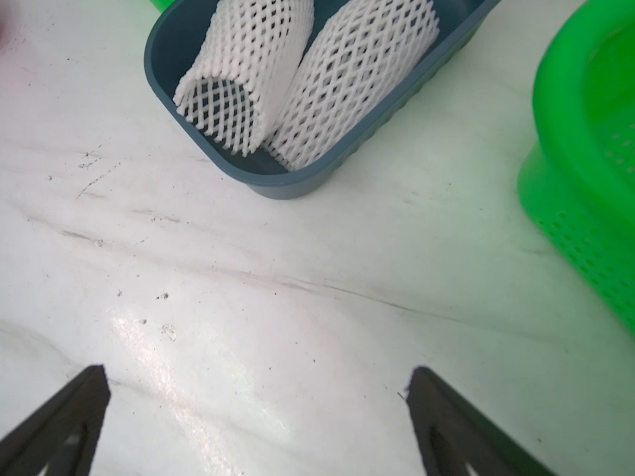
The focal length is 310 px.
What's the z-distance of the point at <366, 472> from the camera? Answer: The point at <366, 472> appears at a camera distance of 20.3 centimetres.
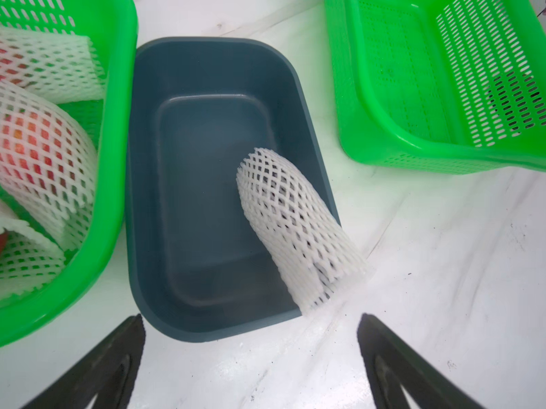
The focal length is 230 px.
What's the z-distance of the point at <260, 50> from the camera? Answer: The point at <260, 50> appears at a camera distance of 22.5 centimetres.
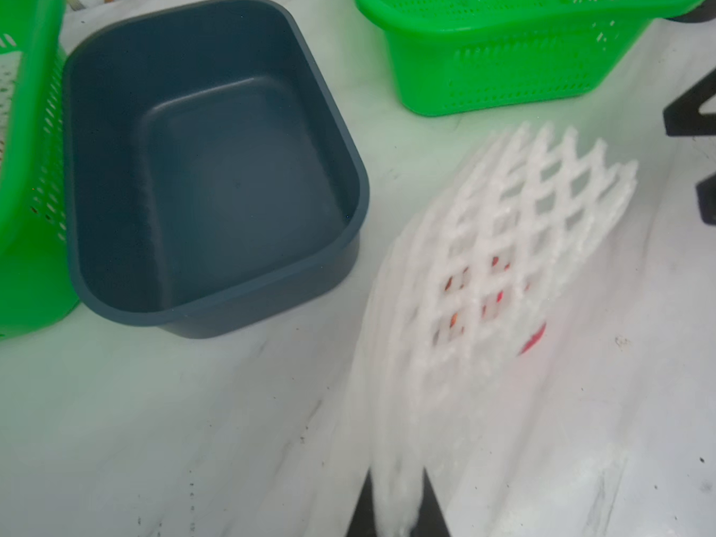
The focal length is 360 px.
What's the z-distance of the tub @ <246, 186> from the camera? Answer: The tub @ <246, 186> appears at a camera distance of 29.4 centimetres.
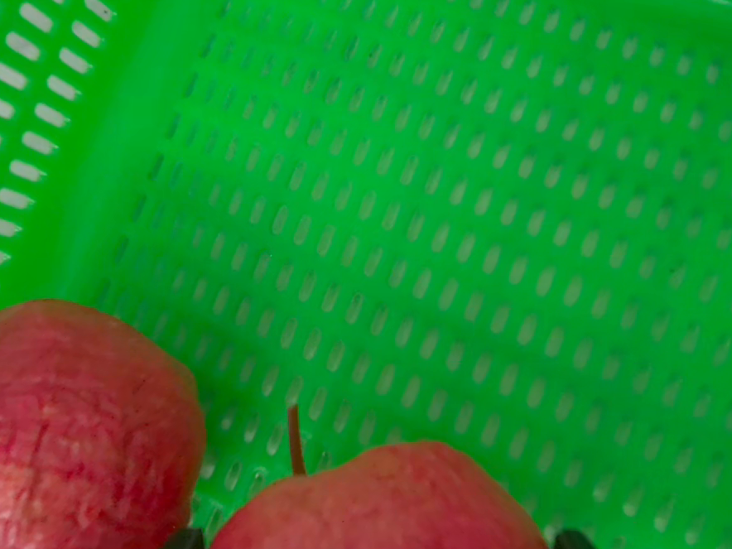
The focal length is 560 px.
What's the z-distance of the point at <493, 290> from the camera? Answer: The point at <493, 290> appears at a camera distance of 13.1 centimetres.
